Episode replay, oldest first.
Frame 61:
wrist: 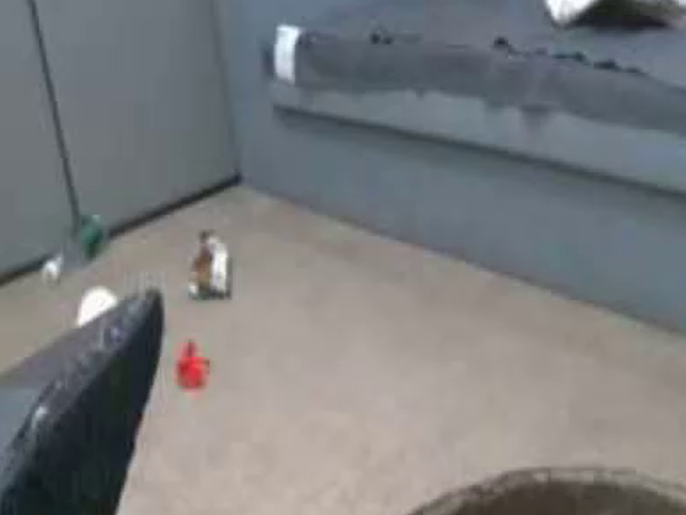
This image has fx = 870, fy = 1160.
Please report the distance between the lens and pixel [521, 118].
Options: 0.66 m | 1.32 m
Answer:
1.32 m
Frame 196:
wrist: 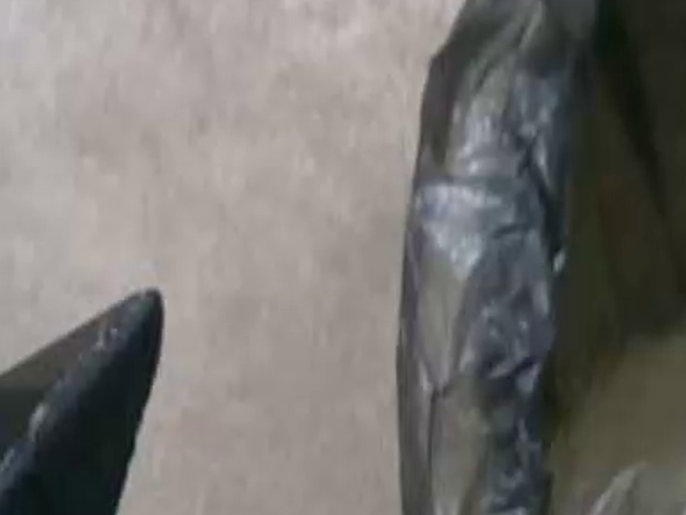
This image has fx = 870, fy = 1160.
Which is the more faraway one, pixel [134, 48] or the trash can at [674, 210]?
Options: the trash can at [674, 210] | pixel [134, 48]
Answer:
pixel [134, 48]
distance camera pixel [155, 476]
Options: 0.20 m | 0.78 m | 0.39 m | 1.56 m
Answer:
0.39 m
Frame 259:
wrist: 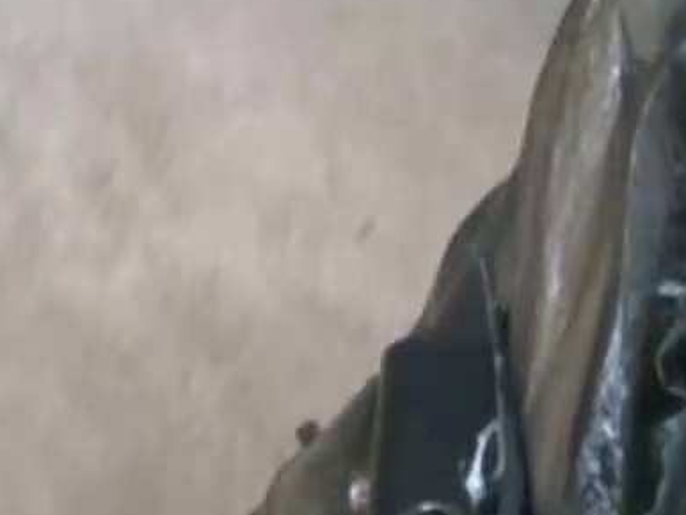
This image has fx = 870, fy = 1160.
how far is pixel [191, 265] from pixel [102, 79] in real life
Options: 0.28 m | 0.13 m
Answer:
0.13 m
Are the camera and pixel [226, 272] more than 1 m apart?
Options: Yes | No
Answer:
No
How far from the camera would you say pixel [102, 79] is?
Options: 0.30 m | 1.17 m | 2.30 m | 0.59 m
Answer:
0.59 m
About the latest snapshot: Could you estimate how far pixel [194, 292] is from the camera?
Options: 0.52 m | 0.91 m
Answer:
0.52 m
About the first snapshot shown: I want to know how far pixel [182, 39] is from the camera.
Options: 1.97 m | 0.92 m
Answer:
1.97 m
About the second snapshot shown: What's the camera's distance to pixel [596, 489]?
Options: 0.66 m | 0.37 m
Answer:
0.37 m
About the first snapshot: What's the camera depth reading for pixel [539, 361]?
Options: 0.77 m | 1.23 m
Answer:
1.23 m
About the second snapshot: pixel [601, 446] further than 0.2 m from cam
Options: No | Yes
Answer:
Yes
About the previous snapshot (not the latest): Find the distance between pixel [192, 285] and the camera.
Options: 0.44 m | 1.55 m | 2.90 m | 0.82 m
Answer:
0.44 m
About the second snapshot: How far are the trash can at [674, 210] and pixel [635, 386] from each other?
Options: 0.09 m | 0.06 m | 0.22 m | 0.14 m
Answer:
0.09 m
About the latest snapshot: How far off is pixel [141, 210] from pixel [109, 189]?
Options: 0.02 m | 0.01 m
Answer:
0.02 m
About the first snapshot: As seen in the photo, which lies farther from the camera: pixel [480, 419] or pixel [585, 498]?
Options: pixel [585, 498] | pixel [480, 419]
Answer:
pixel [480, 419]
